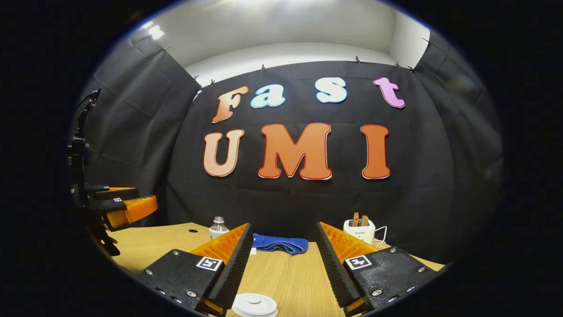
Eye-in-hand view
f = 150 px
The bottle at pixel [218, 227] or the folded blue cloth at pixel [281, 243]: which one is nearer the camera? bottle
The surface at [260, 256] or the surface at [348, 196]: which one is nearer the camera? surface at [260, 256]
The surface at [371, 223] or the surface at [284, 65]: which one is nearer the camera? surface at [371, 223]
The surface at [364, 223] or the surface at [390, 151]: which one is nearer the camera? surface at [364, 223]
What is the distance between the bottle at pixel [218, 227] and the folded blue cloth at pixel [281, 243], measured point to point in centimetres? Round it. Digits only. 34
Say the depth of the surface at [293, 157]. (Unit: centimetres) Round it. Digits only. 71
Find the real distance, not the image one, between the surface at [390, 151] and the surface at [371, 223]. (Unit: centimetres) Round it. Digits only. 39
